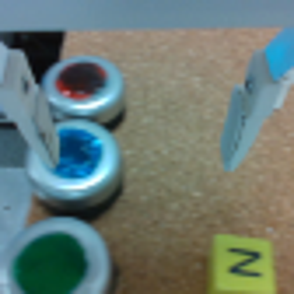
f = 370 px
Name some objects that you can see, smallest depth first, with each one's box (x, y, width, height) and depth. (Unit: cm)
yellow letter block: [210, 234, 66, 60]; 22.5 cm
silver tin with red: [42, 56, 80, 66]; 29.9 cm

